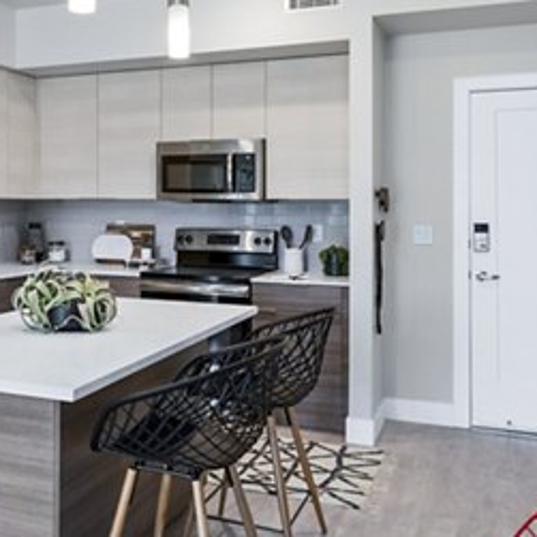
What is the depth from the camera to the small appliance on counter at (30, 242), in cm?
553.9
